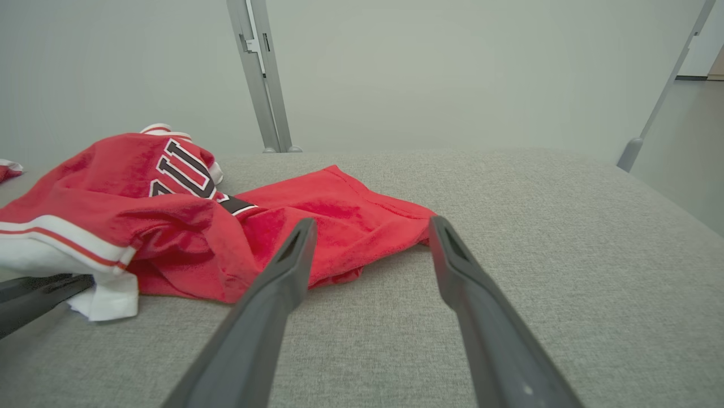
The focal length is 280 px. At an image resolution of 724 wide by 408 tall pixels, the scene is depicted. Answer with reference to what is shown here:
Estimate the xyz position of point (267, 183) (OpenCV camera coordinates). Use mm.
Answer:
(-109, -23, 326)

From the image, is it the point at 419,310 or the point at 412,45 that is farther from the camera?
the point at 412,45

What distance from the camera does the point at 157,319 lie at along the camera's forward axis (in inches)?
7.38

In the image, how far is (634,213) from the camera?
0.274m

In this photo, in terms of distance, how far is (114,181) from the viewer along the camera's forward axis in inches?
8.31

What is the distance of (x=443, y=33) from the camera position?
23.50 inches

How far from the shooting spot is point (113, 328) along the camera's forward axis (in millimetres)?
182

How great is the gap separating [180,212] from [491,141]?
745 millimetres

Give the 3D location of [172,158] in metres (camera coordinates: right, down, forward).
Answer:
(-0.155, -0.036, 0.225)

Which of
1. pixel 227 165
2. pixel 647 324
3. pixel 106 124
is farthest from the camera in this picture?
pixel 106 124

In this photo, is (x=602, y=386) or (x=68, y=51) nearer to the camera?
(x=602, y=386)

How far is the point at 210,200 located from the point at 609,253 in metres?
0.315

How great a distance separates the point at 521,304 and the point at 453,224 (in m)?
0.088

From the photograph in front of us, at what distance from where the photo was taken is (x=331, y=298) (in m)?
0.196

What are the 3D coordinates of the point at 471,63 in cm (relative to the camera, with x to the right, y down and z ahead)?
(25.1, -31.9, 63.1)

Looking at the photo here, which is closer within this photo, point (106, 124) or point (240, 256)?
point (240, 256)

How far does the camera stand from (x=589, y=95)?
26.28 inches

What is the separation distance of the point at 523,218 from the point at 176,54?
759mm

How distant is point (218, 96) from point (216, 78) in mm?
41

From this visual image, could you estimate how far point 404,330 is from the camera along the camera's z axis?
17.8 centimetres

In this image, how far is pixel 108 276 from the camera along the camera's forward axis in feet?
0.576

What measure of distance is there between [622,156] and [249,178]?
0.971 meters

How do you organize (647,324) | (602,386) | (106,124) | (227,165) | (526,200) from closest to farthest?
(602,386), (647,324), (526,200), (227,165), (106,124)
